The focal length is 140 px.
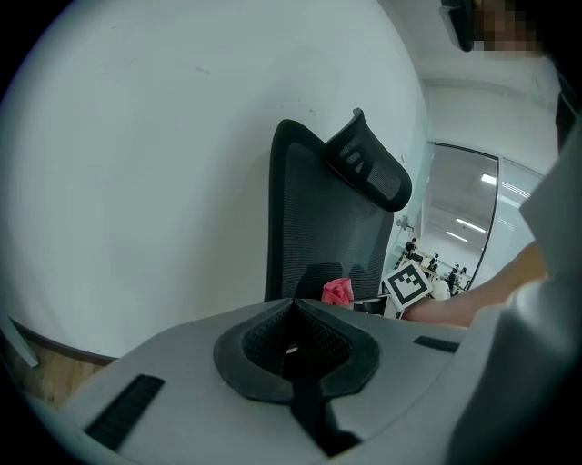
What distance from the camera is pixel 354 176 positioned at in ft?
0.99

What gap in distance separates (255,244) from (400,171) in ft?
1.60

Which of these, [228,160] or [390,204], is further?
[390,204]

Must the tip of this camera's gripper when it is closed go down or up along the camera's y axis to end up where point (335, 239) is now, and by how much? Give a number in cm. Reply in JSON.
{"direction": "up", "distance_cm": 3.6}

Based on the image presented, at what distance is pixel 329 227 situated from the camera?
301 mm

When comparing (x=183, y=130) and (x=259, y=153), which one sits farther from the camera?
(x=259, y=153)

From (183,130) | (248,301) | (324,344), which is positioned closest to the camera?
(324,344)

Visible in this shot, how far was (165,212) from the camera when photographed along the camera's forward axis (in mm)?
194

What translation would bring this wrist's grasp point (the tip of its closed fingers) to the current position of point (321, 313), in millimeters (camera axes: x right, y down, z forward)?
(11, 0, -29)

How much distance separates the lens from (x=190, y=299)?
24.6 centimetres

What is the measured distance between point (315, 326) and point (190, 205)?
0.27 meters

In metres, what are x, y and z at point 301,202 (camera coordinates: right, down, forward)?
(0.019, -0.056, 0.263)

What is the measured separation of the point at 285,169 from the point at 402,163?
3.215 feet

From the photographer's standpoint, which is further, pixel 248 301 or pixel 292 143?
pixel 248 301

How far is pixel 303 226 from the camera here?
267 mm

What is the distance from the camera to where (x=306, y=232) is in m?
0.27

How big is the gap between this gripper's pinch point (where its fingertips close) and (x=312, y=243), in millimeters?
174

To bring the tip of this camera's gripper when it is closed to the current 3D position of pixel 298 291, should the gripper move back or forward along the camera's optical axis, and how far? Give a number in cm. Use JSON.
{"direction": "forward", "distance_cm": 14.8}

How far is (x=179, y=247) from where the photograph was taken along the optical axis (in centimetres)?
22.1

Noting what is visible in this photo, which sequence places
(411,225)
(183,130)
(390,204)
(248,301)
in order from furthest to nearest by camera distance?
(411,225), (390,204), (248,301), (183,130)

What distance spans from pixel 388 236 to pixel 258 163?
51.0cm

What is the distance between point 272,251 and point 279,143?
19.1cm

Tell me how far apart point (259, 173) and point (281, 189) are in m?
0.08

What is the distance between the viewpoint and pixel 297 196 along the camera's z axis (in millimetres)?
259

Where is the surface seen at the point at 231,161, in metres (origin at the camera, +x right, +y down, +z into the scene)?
(-0.117, -0.137, 0.236)

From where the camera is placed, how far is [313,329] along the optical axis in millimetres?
79

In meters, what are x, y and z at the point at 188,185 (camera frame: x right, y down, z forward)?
(-0.186, -0.083, 0.207)
